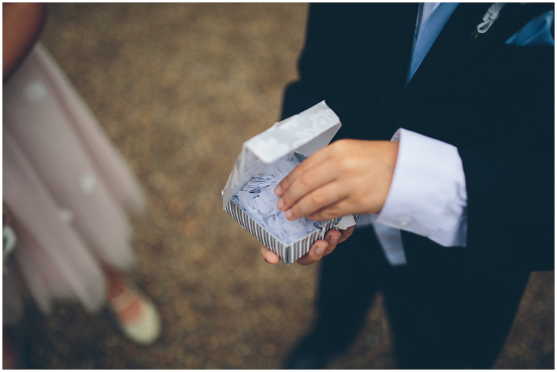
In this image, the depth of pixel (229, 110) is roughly 105.9 cm.
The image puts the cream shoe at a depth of 77.7 cm.
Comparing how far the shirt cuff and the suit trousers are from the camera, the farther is the suit trousers.
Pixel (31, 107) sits 54.6 cm from the camera.
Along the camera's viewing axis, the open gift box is 40.0 cm out.
